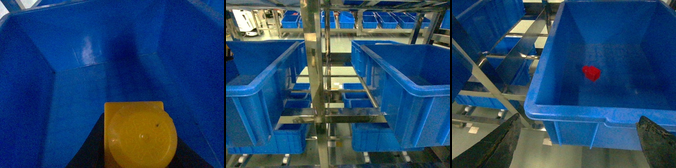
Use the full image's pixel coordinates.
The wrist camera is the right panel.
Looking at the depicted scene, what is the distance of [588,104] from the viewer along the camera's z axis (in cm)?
41.0

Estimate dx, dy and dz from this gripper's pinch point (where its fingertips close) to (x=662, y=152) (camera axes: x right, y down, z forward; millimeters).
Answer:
(43, 13, -25)

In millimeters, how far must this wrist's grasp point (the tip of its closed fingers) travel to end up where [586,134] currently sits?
163

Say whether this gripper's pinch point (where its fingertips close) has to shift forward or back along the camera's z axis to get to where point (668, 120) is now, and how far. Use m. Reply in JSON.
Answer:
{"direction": "forward", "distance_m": 0.077}

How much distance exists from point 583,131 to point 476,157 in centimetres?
19.6

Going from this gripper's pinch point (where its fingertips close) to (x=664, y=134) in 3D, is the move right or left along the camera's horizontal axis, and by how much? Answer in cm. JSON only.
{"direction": "right", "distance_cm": 4.8}

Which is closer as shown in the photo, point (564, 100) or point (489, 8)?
point (564, 100)

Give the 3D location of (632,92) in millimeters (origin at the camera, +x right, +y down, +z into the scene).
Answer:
(204, 16, 435)

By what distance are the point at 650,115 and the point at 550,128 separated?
16.2 centimetres

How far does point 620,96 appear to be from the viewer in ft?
1.396

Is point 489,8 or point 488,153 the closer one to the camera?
point 488,153

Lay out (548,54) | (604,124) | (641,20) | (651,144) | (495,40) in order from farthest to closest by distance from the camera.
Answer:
(495,40)
(641,20)
(548,54)
(604,124)
(651,144)

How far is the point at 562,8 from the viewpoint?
1.540 feet

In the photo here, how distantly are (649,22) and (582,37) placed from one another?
262mm

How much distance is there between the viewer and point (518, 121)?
0.301ft

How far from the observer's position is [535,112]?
0.640ft

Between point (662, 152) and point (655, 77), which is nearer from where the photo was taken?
point (662, 152)

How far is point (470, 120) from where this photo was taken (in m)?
0.852

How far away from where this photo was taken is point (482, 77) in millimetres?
379

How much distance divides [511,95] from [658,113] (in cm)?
40.1

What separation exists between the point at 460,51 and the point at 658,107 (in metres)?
0.521

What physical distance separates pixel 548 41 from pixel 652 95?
345 mm

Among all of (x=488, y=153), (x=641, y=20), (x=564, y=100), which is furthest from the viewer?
(x=641, y=20)

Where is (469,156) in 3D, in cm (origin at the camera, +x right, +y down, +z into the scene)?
(-4.2, 3.0, 6.0)

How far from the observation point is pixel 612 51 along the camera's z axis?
578 millimetres

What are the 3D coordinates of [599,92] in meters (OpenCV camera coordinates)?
(0.101, 0.018, 0.437)

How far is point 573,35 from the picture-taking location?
59.6 cm
